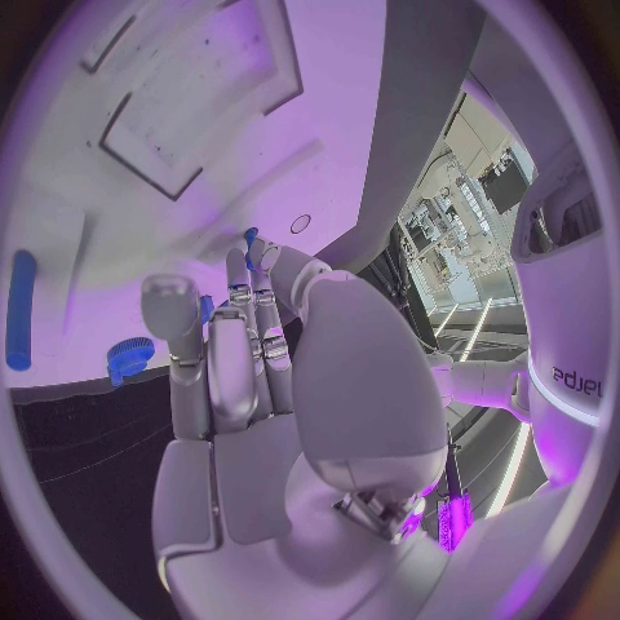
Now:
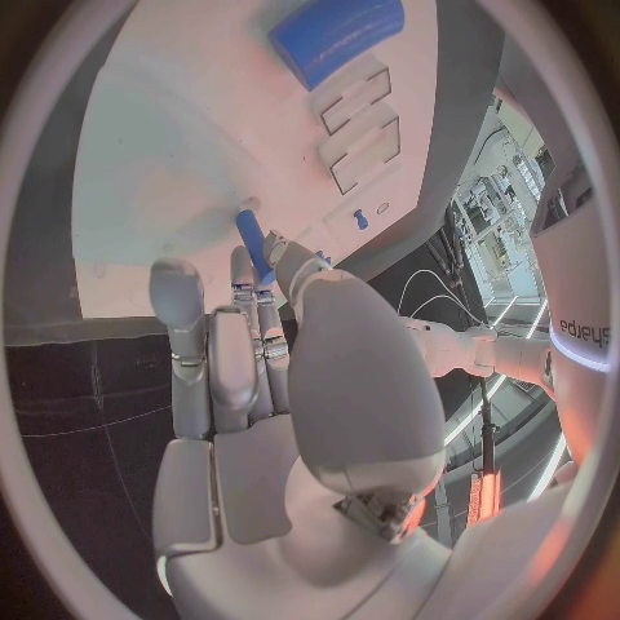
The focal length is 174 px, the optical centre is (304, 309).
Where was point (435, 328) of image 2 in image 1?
hidden
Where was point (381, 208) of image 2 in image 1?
[297, 225]
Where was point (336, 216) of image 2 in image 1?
[212, 243]
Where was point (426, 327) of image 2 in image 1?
hidden
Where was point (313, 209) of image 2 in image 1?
[158, 237]
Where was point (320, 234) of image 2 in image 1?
[196, 273]
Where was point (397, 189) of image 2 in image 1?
[323, 194]
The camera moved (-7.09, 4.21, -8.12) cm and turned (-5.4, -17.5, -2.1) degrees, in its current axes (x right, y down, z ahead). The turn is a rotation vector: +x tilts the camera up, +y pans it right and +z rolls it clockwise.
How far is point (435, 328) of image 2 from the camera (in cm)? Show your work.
In image 1: hidden, so can't triangulate
Depth by eye ≈ 34.0 cm
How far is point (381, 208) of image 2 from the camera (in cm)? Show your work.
In image 1: (297, 225)
Lens distortion: too large to triangulate
Depth by eye ≈ 23.1 cm
